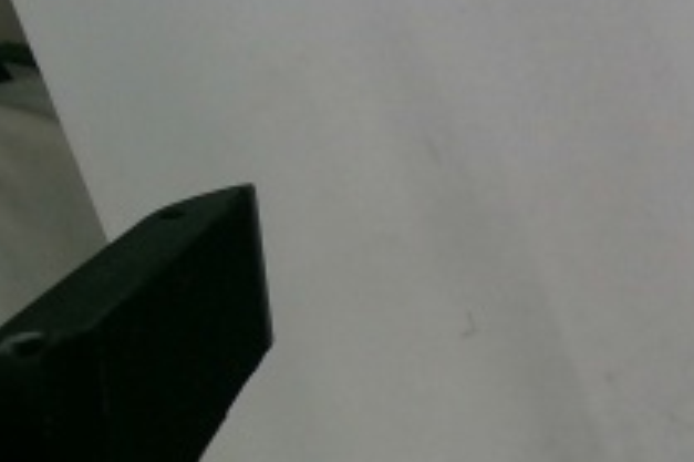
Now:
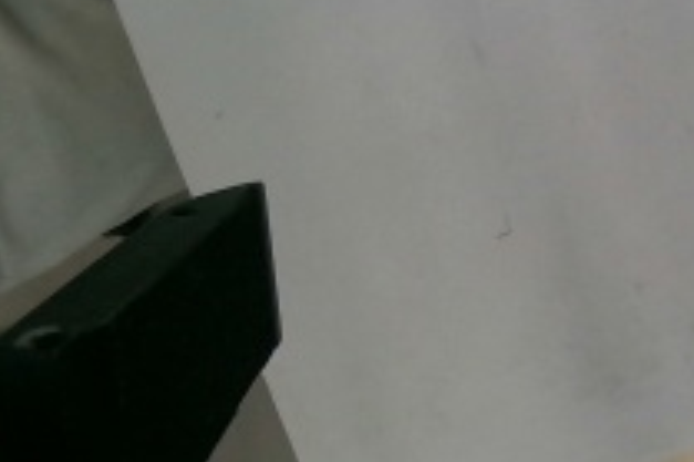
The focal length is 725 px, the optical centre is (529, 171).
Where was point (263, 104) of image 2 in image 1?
hidden
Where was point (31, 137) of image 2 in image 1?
out of view
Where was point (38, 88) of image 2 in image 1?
out of view
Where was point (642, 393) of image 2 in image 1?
out of view
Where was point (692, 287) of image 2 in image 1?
[665, 374]
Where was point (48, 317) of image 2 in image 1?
on the gripper
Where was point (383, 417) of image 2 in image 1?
out of view
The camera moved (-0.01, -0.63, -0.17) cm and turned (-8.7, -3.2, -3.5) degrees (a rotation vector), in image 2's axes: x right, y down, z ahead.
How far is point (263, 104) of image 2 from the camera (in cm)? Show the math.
Match in image 1: hidden, so can't triangulate
Depth ≈ 25.7 cm
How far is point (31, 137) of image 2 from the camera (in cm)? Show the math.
Match in image 1: out of view, so can't triangulate
Depth ≈ 36.4 cm
